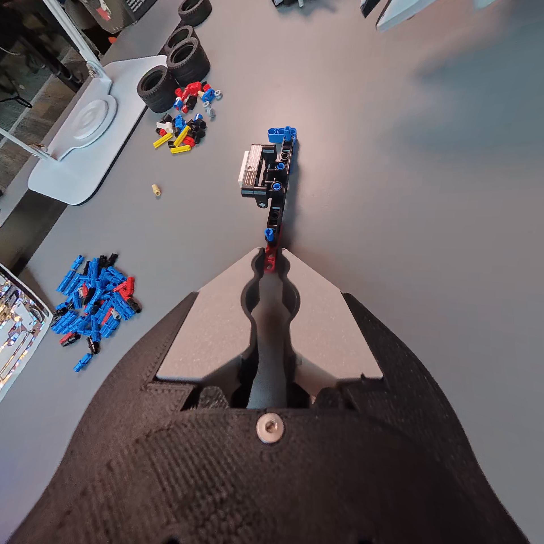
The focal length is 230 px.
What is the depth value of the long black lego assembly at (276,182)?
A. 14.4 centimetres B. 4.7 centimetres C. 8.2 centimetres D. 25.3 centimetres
A.
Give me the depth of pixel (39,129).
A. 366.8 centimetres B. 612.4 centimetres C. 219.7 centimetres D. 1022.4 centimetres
C.
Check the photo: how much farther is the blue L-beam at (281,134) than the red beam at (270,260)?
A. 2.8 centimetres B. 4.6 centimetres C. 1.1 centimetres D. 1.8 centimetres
A.
